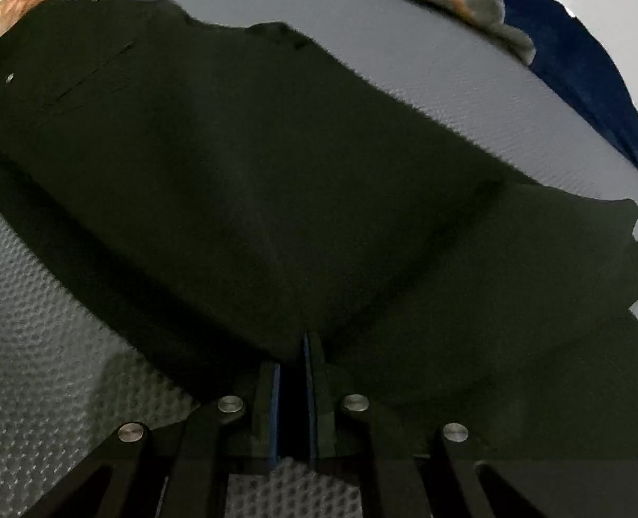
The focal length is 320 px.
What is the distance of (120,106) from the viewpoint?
141 millimetres

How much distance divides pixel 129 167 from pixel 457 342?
0.541ft

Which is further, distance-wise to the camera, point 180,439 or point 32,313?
point 32,313

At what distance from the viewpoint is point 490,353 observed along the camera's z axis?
0.399ft

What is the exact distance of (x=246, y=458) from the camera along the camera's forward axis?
63 mm

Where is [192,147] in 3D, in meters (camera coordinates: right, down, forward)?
(-0.059, -0.053, 0.138)

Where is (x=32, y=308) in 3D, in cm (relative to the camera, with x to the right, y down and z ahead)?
(-14.0, 2.5, 11.1)

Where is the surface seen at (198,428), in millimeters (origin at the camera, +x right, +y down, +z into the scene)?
(-28, 41, 66)

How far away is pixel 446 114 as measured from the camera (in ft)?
0.733

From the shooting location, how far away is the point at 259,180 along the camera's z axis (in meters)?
0.140

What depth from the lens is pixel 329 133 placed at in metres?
0.164

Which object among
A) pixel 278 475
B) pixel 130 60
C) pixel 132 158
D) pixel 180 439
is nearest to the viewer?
pixel 180 439

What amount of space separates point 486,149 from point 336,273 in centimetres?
17.5

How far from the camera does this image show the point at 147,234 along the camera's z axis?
4.70 inches

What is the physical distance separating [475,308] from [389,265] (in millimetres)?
43

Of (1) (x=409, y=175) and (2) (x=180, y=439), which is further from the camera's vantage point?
(1) (x=409, y=175)

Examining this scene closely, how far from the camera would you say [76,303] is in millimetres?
119

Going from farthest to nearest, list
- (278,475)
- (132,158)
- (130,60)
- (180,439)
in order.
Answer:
(130,60) > (132,158) > (278,475) > (180,439)

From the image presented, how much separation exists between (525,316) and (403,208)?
0.080 metres

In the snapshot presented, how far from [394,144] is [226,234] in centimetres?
10.7

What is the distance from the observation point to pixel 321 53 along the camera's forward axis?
0.692 feet

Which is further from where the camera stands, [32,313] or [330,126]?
[330,126]

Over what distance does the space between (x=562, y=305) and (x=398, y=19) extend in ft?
1.150
